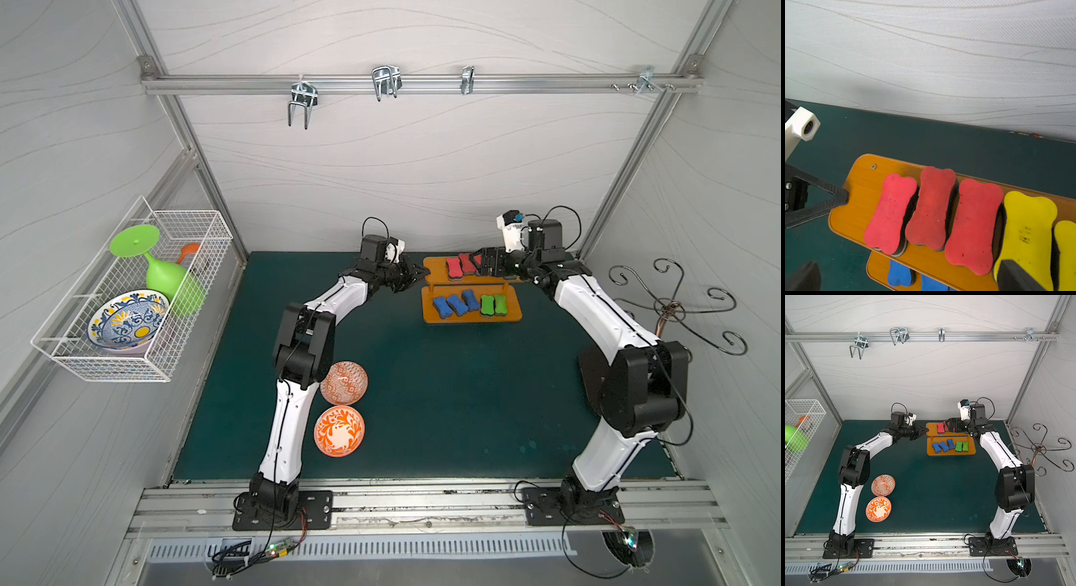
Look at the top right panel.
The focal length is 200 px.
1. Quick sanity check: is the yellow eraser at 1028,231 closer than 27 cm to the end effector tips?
Yes.
